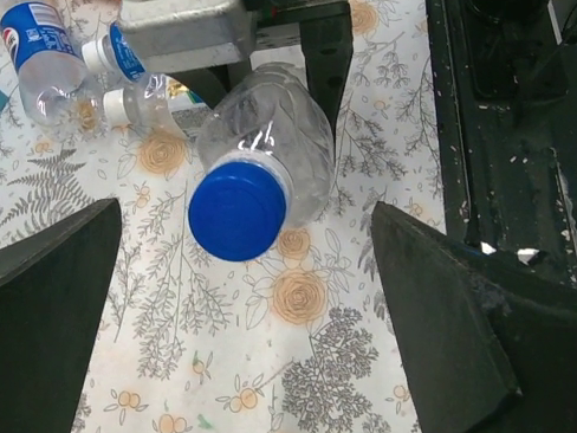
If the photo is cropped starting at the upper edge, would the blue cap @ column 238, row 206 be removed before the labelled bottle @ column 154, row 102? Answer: no
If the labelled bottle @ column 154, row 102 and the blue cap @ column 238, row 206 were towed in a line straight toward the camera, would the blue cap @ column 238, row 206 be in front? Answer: yes
